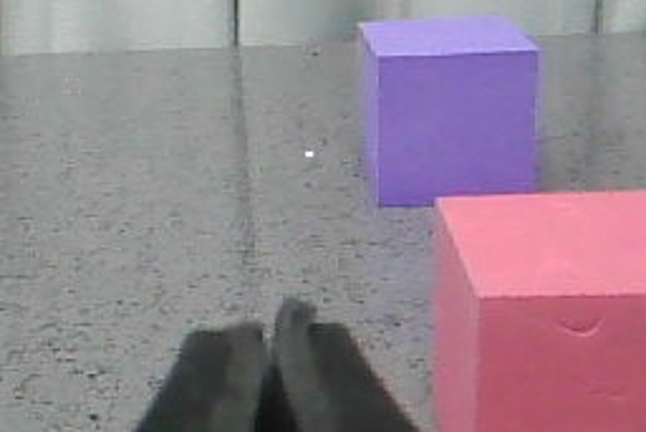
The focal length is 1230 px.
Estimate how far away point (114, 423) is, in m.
0.329
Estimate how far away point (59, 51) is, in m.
0.726
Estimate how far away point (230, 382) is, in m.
0.105
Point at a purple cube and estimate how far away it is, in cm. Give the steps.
Position in the image: (450, 82)
Edge pixels: (365, 113), (534, 106)
Apparent size = √((534 - 365)² + (113 - 106)²) = 169 px
Real size ≈ 6.3 cm
Distance = focal length · real size / apparent size = 1230 · 6.3 / 169 = 45.9 cm
